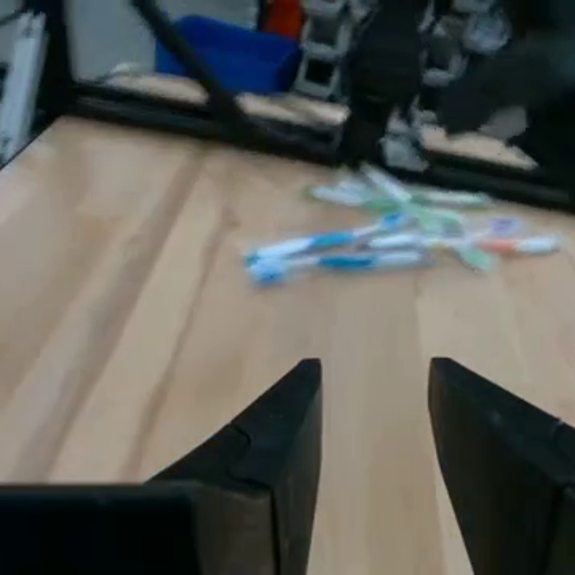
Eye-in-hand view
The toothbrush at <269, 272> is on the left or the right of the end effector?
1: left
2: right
1
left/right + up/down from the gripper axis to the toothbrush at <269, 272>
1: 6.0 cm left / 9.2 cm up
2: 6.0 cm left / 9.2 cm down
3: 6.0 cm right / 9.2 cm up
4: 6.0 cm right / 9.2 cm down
2
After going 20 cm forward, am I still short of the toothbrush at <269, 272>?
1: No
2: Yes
2
